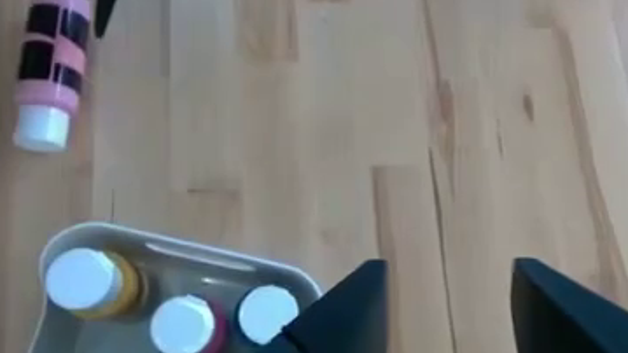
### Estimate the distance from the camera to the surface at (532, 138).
about 0.414 m

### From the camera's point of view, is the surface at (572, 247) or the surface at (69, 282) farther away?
the surface at (572, 247)

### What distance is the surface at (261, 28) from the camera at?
about 0.422 m

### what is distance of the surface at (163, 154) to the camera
about 0.391 m

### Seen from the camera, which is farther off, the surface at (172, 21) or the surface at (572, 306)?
the surface at (172, 21)

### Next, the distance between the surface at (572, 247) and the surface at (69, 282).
about 0.320 m

